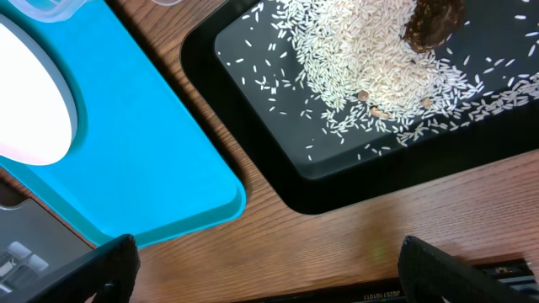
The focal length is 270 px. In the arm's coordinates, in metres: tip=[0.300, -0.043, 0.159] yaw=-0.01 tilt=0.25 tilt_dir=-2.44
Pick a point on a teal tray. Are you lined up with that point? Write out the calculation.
Teal tray: pixel (143, 182)
Spot straight below the gripper: (306, 84)
Gap right in the picture ≈ -0.191 m
Gap up in the picture ≈ -0.142 m
Picture right, in the arm's axes = (cos(yaw), sin(yaw)) = (cos(-0.01), sin(-0.01)) = (1.000, -0.010)
Picture up, in the arm's axes = (-sin(yaw), cos(yaw)) = (0.010, 1.000)
Move = gap right × picture right + gap up × picture up = -0.191 × (1.000, -0.010) + (-0.142) × (0.010, 1.000) = (-0.192, -0.140) m
Target = tip + move = (0.300, -0.043) + (-0.192, -0.140) = (0.108, -0.183) m
Length of the move = √((-0.192)² + (-0.140)²) = 0.238 m
Lined up (within 0.02 m)? 0.238 ≥ 0.02, so no
